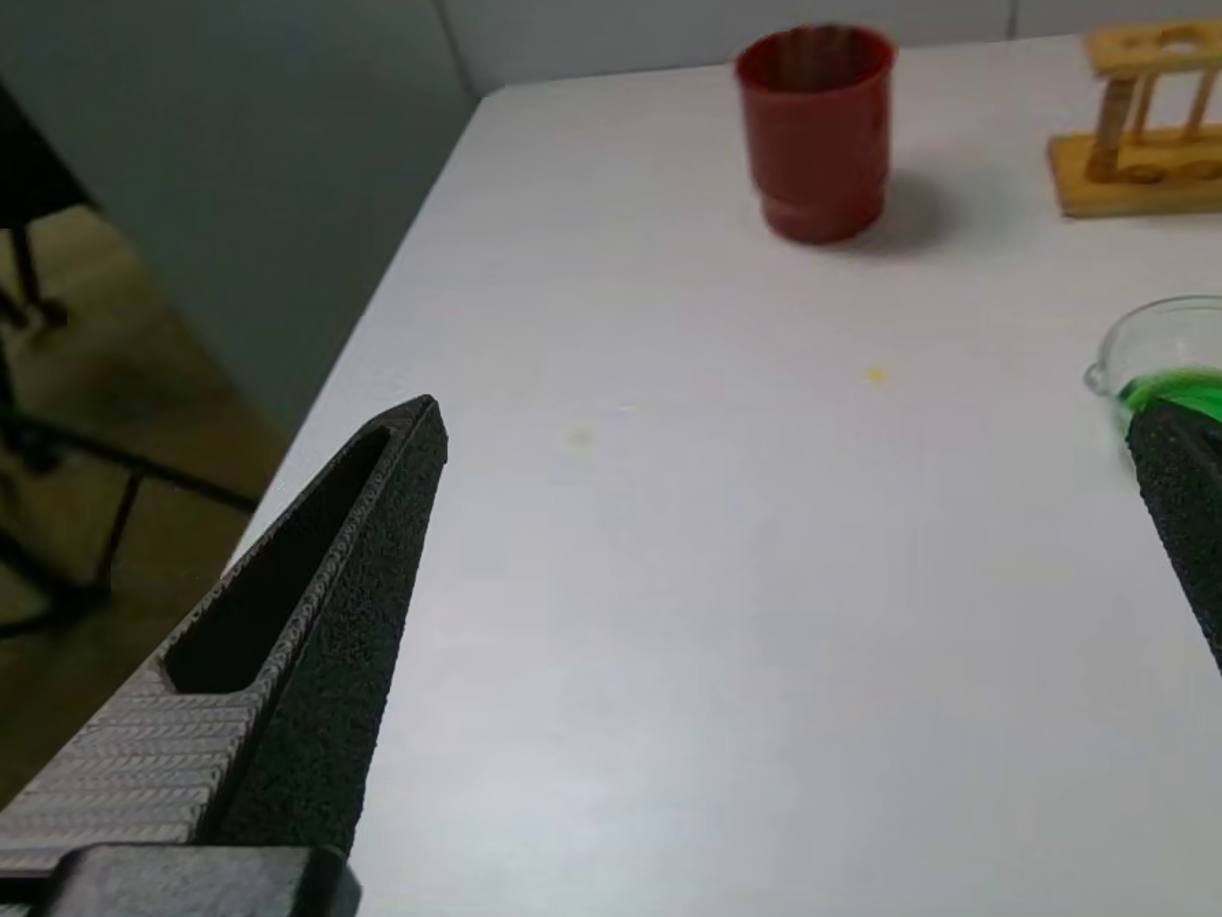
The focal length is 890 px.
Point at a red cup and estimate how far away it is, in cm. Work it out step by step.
Location: (812, 73)
Endpoints: (815, 28), (815, 242)
Size in pixels = 242 - 28 = 214 px
Physical size: about 11.3 cm
Distance = focal length * physical size / size in pixels = 890 * 11.3 / 214 = 47.0 cm
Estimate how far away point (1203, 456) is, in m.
0.106
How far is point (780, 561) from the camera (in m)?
0.356
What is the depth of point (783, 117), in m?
0.432
